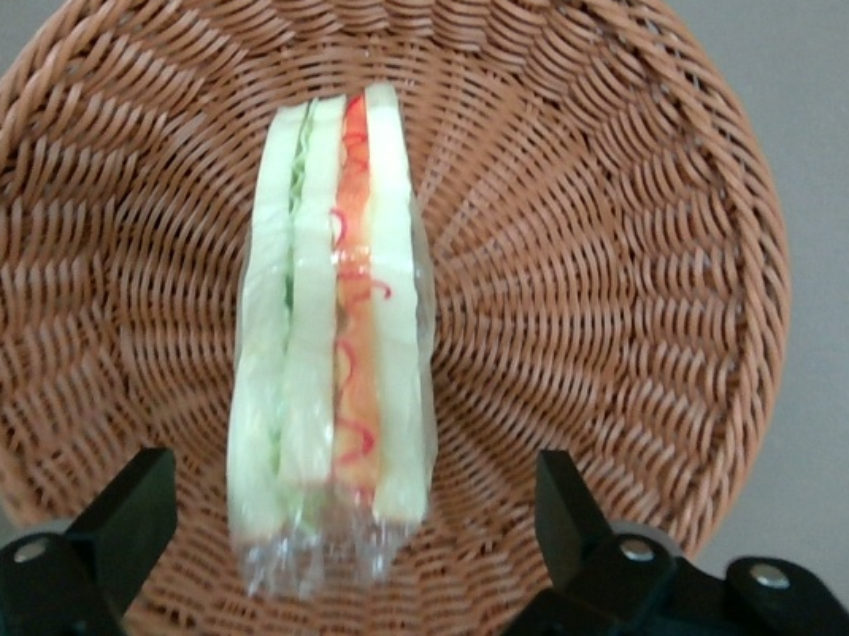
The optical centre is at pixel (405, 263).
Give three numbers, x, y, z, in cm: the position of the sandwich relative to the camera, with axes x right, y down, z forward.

(-1.8, 2.3, 15.9)

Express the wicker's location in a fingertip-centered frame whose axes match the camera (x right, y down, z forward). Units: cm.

(9.5, -4.9, 8.9)

